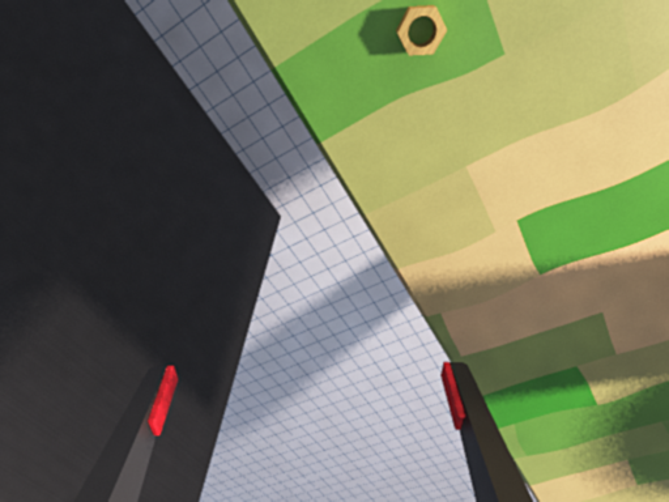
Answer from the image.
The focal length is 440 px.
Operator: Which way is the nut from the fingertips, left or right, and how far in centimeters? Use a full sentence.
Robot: Measured left/right from the fingertips, the nut sits 3.2 centimetres to the right.
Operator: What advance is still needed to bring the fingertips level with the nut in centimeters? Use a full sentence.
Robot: The remaining forward travel before the fingers are even with the nut is 1.5 centimetres.
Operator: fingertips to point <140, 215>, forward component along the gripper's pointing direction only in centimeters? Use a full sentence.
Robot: Point <140, 215> lies ahead of the gripper tips, along the gripper axis, by 36.0 centimetres.
